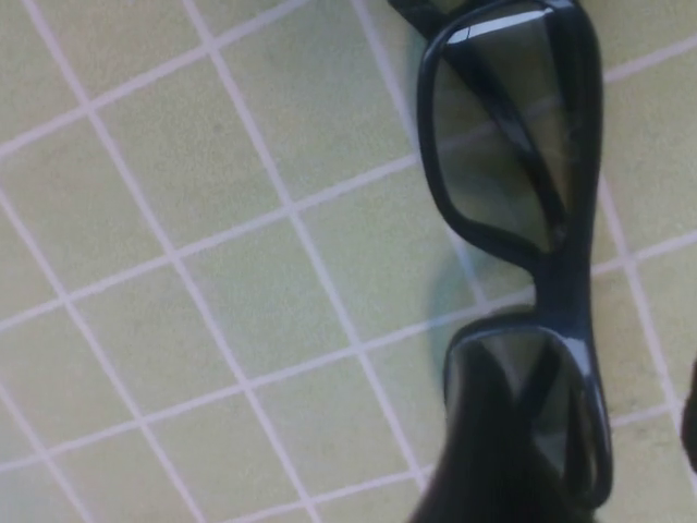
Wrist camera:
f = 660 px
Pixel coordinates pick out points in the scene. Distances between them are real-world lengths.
Euclidean distance point (340, 167) to point (179, 335)	8.1 cm
point (81, 171) depth from viewpoint	20.7 cm
point (603, 141) depth value	18.5 cm
est. distance point (81, 171) to point (542, 106)	13.9 cm
depth margin point (247, 422) over point (205, 177)	3.1 cm
